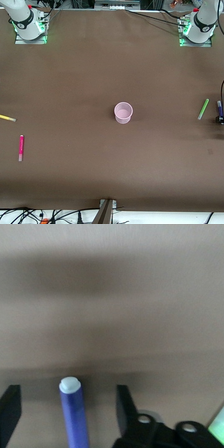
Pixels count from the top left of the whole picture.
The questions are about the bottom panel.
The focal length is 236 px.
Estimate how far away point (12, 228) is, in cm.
14.5
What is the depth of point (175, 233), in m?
0.144
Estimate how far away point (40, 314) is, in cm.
16.0
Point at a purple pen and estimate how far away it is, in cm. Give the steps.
Position in the image: (72, 413)
Endpoints: (63, 415), (85, 412)
Size in pixels = sqrt((85 - 63)^2 + (415 - 412)^2) = 22 px
True size: about 1.6 cm
Depth = focal length * true size / size in pixels = 236 * 1.6 / 22 = 17.2 cm
